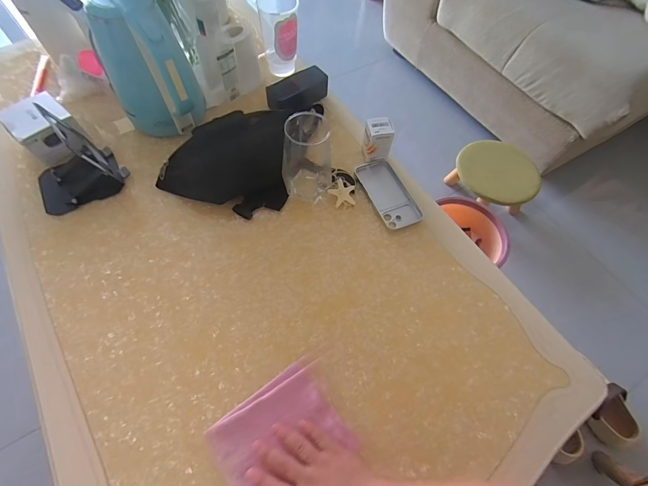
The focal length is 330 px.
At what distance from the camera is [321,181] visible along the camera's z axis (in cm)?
62.4

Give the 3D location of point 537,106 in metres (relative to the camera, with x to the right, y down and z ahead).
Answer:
(0.729, -0.464, 1.139)

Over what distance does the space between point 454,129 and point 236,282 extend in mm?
1469

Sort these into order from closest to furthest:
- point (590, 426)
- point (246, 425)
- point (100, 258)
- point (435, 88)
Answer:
point (246, 425), point (100, 258), point (590, 426), point (435, 88)

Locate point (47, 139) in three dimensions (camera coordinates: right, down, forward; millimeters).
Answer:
(-534, -199, 645)

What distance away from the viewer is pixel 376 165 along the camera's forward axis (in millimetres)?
670

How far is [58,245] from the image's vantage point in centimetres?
58.4

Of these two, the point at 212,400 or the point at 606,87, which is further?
the point at 606,87

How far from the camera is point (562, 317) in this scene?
121.3 cm

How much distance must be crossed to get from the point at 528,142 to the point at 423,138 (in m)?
0.644

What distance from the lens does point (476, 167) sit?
1085 mm

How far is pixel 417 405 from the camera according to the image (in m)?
0.456

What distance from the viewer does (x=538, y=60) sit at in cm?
113.6

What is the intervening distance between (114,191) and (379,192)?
0.504 m

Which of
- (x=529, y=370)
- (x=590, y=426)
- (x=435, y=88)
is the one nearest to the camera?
(x=529, y=370)

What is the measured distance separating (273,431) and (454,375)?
261 mm

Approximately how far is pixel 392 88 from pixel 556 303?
51.36 inches

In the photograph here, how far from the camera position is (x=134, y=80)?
0.629 metres

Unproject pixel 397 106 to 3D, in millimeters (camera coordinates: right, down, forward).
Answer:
(405, -749, 1838)

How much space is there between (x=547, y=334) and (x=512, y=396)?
0.113 metres

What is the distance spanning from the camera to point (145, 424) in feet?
1.447

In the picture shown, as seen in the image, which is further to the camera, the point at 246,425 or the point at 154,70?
the point at 154,70

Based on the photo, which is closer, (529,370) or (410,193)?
(529,370)
